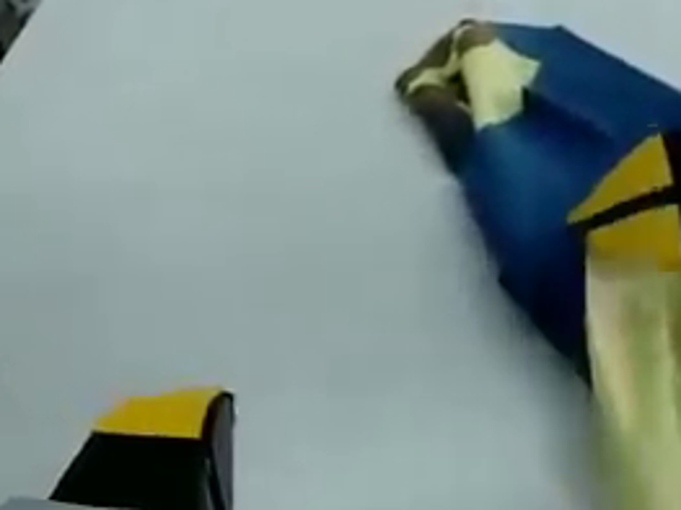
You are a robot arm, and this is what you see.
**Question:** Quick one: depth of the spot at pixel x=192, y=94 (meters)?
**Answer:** Around 0.364m.

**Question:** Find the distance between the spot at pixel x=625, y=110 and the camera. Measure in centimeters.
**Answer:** Looks like 29.9cm.

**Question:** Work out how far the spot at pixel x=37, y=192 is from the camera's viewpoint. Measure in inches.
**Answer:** About 12.4in from the camera.

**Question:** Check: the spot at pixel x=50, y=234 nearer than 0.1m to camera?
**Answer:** No

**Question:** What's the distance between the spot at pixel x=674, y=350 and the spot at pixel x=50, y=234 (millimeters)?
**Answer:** 325mm or so.

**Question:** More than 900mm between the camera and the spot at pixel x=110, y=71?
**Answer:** No

